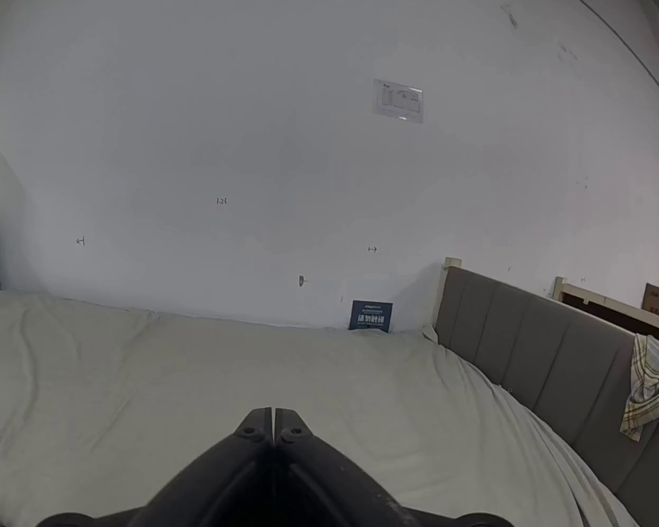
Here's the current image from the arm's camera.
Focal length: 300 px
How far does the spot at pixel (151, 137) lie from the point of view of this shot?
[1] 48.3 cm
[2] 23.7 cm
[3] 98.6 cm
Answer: 3
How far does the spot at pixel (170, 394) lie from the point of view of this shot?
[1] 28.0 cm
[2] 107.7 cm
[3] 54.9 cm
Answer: 3
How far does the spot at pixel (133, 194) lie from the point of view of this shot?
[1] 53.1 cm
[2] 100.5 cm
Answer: 2
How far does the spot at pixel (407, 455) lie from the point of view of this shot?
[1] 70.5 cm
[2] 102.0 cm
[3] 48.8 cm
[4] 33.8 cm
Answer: 3
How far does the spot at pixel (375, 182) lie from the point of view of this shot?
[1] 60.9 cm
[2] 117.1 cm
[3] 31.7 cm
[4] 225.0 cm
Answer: 2
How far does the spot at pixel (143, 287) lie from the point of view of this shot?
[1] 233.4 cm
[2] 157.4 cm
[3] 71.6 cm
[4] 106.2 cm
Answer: 4
